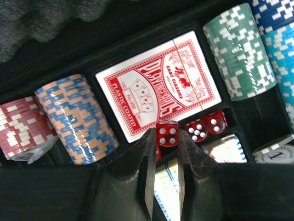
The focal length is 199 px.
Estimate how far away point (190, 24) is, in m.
0.163
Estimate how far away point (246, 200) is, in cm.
3.1
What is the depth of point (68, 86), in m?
0.146
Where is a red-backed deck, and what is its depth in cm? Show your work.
Pixel: (158, 84)
Edges: (112, 108), (207, 66)
Apparent size = √((207 − 112)² + (108 − 66)²) = 104 px
Physical size ≈ 8.9 cm
Distance from the camera = focal length × physical size ÷ apparent size = 199 × 8.9 ÷ 104 = 17.0 cm
